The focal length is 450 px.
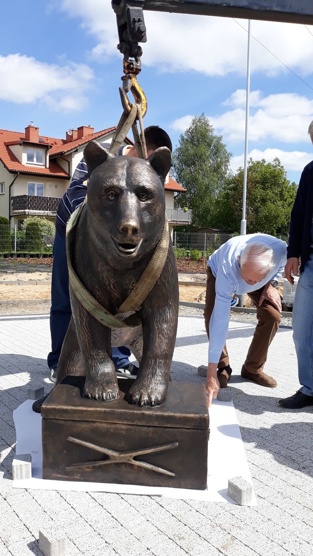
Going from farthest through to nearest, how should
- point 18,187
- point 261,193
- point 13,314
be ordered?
point 261,193
point 18,187
point 13,314

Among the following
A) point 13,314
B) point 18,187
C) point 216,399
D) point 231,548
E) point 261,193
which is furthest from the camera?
point 261,193

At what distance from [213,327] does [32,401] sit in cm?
121

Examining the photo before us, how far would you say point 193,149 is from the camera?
3359 cm

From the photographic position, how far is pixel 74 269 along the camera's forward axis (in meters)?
2.04

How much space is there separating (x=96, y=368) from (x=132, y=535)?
70cm

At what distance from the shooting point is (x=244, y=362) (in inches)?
150

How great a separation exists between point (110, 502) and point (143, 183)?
1.24 m

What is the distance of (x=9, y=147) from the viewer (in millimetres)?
25228

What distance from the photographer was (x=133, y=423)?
1867mm

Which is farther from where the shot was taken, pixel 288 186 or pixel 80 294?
pixel 288 186

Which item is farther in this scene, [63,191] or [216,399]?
[63,191]

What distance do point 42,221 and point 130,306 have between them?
21252mm

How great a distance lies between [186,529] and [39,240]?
2033 cm

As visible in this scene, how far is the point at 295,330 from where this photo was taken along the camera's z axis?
3.16 m

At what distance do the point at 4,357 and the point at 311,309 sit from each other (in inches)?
105

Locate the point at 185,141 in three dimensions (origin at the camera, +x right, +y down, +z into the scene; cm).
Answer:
(217, -1038, 3443)

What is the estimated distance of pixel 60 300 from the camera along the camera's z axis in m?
3.23

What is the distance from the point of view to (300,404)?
3011 millimetres

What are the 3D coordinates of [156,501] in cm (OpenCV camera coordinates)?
(0, 89, 179)

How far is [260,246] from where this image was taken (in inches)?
111

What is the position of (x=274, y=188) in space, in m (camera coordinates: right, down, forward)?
(8.27, -6.26, 31.72)

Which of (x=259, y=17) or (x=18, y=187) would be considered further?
(x=18, y=187)
